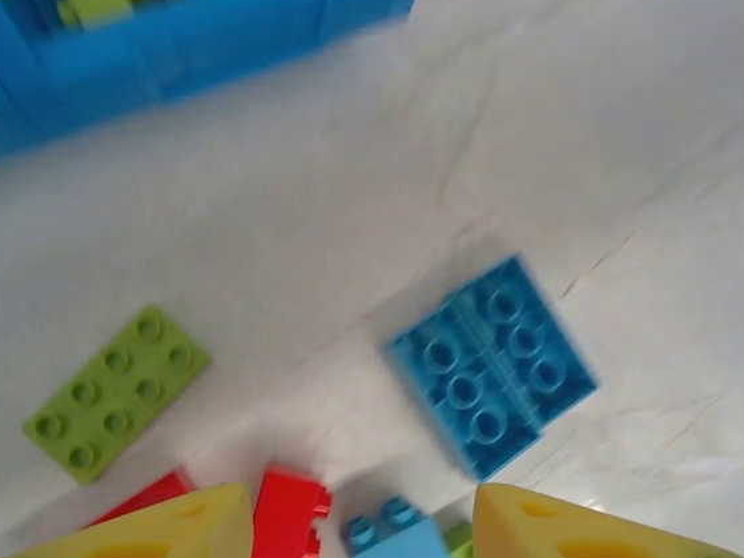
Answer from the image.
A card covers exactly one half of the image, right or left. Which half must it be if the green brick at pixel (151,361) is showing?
right
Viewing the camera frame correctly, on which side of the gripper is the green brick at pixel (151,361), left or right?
left
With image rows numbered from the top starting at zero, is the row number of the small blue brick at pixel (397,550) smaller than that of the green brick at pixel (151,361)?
no
